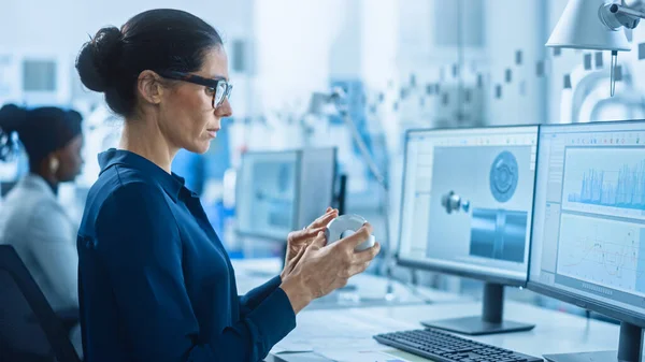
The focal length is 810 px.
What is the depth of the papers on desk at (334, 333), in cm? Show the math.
Edges: (271, 352), (413, 326)
True size ≈ 34.8 cm
Size in pixels = √((413 − 271)² + (352 − 326)²) = 144 px
Depth = focal length × true size ÷ size in pixels = 810 × 34.8 ÷ 144 = 195.7 cm
